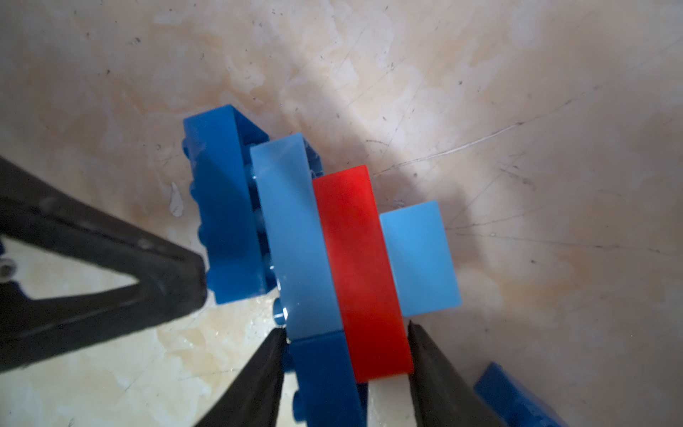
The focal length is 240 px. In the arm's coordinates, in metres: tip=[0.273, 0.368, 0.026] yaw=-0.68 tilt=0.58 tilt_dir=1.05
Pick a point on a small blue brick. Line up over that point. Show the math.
Small blue brick: at (328, 396)
Where the gripper would land: (344, 347)
Offset right in the image ≈ -0.004 m
Offset up in the image ≈ -0.007 m
Image right, in the arm's axes = (cos(yaw), sin(yaw)) = (cos(-0.68), sin(-0.68)) = (0.778, -0.629)
Image up, in the arm's axes = (-sin(yaw), cos(yaw)) = (0.629, 0.778)
Move = offset right × image right + offset up × image up = -0.004 × (0.778, -0.629) + (-0.007) × (0.629, 0.778) = (-0.008, -0.003) m
New position = tip + move = (0.273, 0.368) + (-0.008, -0.003) = (0.265, 0.365) m
Distance to move = √((-0.008)² + (-0.003)²) = 0.009 m
Lined up already (within 0.02 m)? 0.009 < 0.02, so yes
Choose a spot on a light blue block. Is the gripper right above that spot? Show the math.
Light blue block: at (423, 270)
Where the gripper would land: (344, 347)
Offset right in the image ≈ 0.027 m
Offset up in the image ≈ 0.031 m
Image right, in the arm's axes = (cos(yaw), sin(yaw)) = (cos(-0.68), sin(-0.68)) = (0.778, -0.629)
Image up, in the arm's axes = (-sin(yaw), cos(yaw)) = (0.629, 0.778)
Move = offset right × image right + offset up × image up = 0.027 × (0.778, -0.629) + 0.031 × (0.629, 0.778) = (0.041, 0.007) m
New position = tip + move = (0.273, 0.368) + (0.041, 0.007) = (0.314, 0.375) m
Distance to move = √(0.041² + 0.007²) = 0.042 m
Lined up (within 0.02 m)? 0.042 ≥ 0.02, so no
